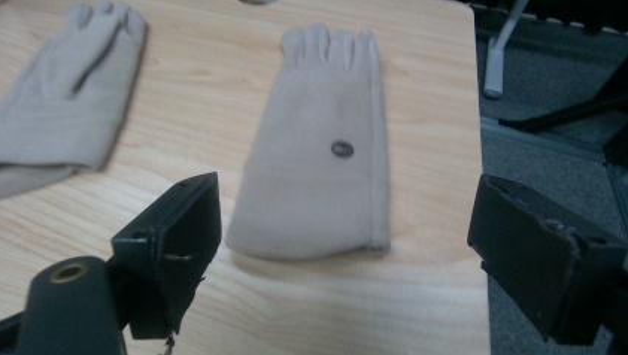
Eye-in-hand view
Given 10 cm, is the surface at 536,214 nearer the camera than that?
Yes.

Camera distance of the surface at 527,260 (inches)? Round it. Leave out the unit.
3

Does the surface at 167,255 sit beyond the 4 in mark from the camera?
No.

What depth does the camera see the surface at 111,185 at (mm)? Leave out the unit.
197

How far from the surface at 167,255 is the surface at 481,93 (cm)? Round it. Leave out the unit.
146

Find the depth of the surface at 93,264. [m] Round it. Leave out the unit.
0.06

